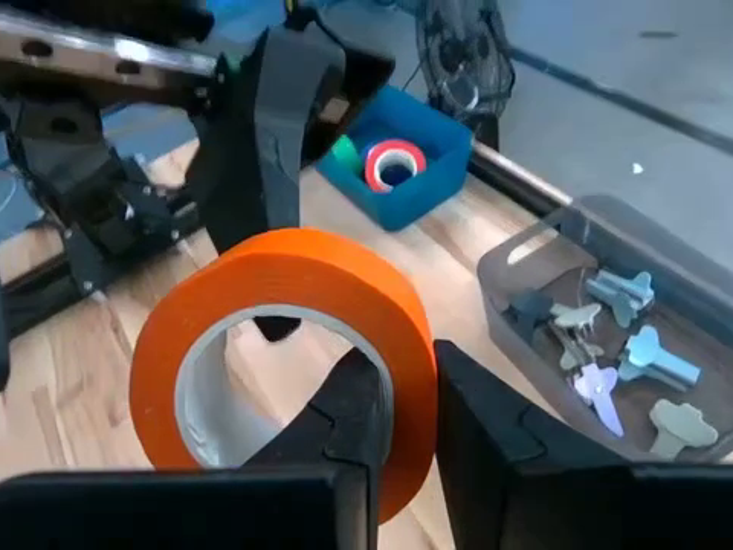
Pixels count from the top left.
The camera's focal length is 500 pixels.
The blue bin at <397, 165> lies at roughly 539mm from the camera.
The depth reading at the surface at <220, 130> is 142mm.
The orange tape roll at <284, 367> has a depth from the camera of 455mm.
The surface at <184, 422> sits 95mm from the camera.
